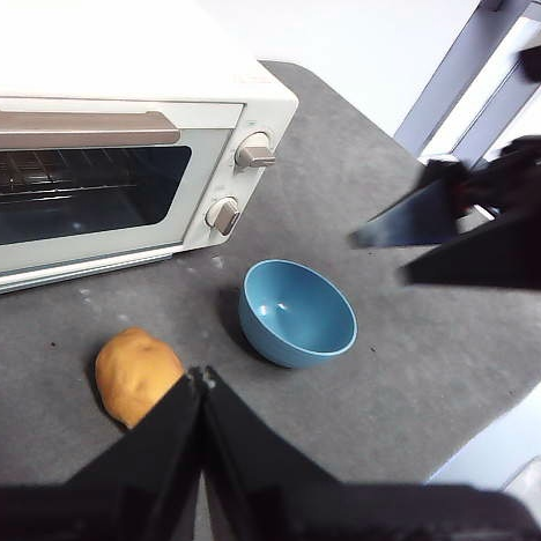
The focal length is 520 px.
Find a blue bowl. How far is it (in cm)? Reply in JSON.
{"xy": [298, 320], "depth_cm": 55.6}
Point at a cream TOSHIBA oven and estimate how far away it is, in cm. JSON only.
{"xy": [15, 145], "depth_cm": 30.8}
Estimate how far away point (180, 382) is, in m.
0.12
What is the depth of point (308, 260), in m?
0.67
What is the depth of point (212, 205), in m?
0.51
